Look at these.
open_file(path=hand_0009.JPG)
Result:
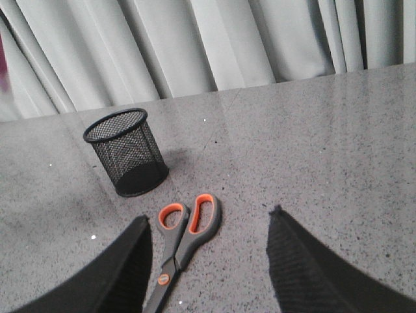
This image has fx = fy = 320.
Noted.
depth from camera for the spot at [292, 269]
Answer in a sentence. In this image, the depth of the spot at [292, 269] is roughly 88 millimetres.
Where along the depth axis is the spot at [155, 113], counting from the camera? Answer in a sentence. The camera is separated from the spot at [155, 113] by 712 millimetres.
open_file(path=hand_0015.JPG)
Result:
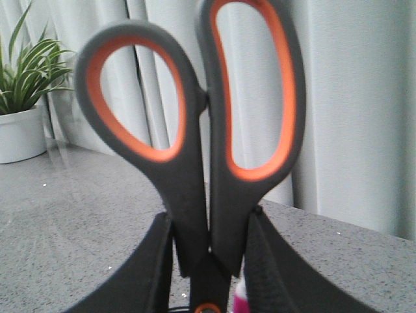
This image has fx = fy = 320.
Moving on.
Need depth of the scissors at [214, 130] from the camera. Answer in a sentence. From the viewpoint of this photo, the scissors at [214, 130] are 98 millimetres away.
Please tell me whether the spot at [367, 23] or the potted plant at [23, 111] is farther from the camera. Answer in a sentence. Of the spot at [367, 23] and the potted plant at [23, 111], the more remote from the camera is the potted plant at [23, 111].
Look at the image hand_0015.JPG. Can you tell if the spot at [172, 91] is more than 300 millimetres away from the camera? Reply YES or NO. YES
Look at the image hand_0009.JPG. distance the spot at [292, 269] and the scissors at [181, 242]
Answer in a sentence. In the real scene, the spot at [292, 269] and the scissors at [181, 242] are separated by 257 millimetres, point to point.
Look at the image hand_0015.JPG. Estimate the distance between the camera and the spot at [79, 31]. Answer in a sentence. The camera sees the spot at [79, 31] at a depth of 754 millimetres.
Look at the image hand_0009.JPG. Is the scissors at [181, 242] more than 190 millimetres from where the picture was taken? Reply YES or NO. YES
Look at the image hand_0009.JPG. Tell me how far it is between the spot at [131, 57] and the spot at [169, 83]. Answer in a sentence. The 3D distance between the spot at [131, 57] and the spot at [169, 83] comes to 101 millimetres.
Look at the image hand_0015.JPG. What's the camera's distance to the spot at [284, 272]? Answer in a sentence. The photo places the spot at [284, 272] at a depth of 74 millimetres.
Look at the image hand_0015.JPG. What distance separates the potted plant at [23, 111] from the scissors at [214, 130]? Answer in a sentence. The potted plant at [23, 111] and the scissors at [214, 130] are 945 millimetres apart.
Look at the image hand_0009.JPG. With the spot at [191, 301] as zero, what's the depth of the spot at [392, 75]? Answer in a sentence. Subtracting the depth of the spot at [191, 301] from that of the spot at [392, 75] gives 255 millimetres.
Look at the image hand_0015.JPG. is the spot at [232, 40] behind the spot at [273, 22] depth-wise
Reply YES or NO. YES
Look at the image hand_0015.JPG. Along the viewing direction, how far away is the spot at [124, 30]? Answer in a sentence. The spot at [124, 30] is at a depth of 88 millimetres.
